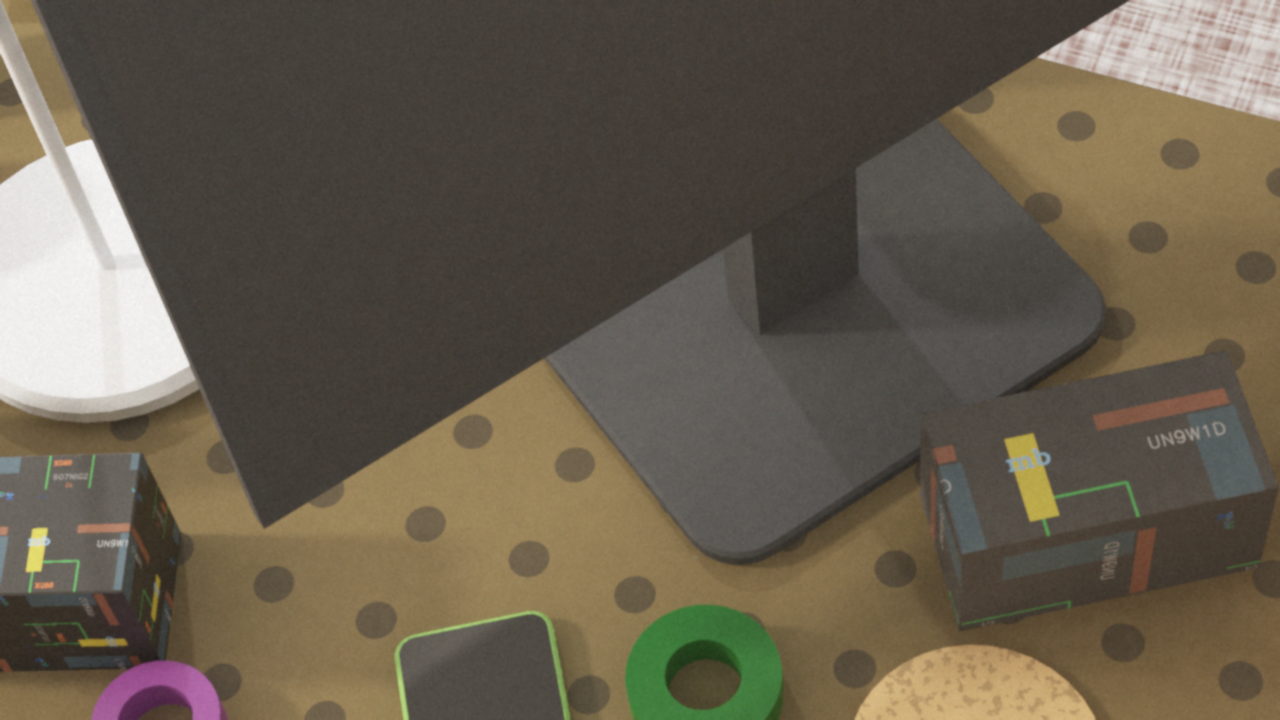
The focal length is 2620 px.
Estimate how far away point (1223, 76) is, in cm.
200.6
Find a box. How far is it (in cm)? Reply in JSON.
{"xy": [1095, 489], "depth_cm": 104.9}
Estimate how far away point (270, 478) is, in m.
1.007
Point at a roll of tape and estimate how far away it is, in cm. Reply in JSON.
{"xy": [704, 642], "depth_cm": 108.8}
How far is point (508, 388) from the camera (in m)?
1.182
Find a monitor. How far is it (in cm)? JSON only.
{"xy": [562, 195], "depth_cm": 98.7}
